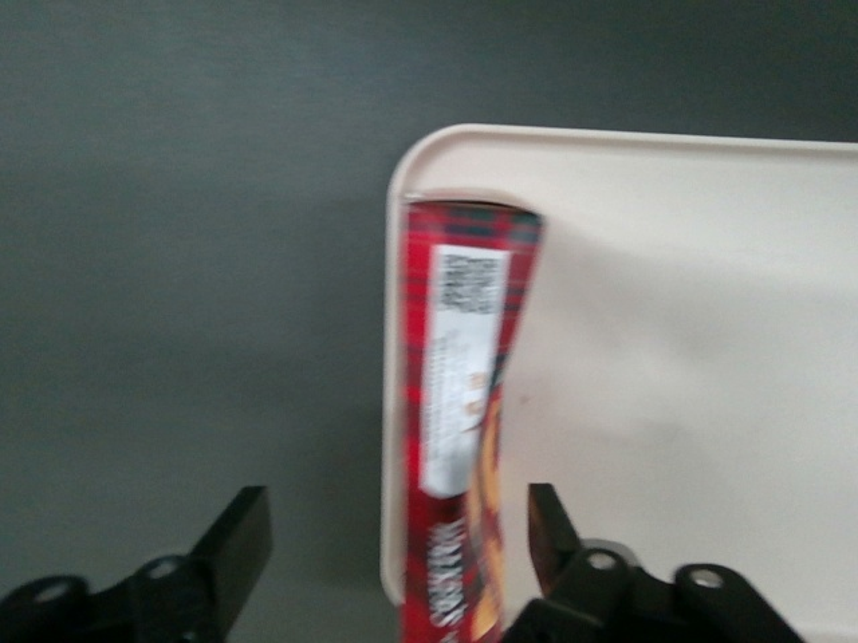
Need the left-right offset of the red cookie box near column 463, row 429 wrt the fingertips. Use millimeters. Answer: right by 21 mm
